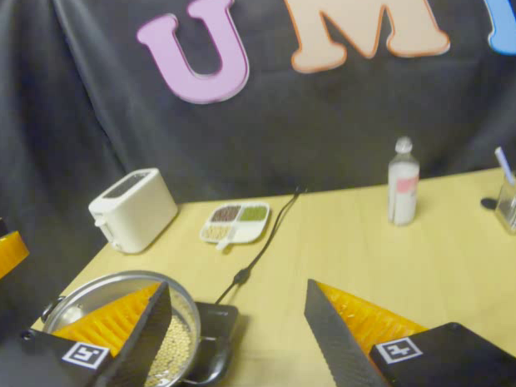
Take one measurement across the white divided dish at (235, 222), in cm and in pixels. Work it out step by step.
Real size ≈ 17.0 cm
Edges: (199, 232), (269, 216)
Size in pixels = √((269 − 199)² + (232 − 216)²) = 72 px
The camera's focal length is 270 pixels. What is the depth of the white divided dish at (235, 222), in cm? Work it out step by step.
Distance = focal length × real size ÷ size in pixels = 270 × 17.0 ÷ 72 = 63.8 cm
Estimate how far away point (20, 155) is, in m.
0.563
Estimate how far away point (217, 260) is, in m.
0.524
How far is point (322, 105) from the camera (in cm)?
57.1
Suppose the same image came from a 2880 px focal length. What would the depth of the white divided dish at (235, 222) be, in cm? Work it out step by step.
Distance = focal length × real size ÷ size in pixels = 2880 × 17.0 ÷ 72 = 680.0 cm
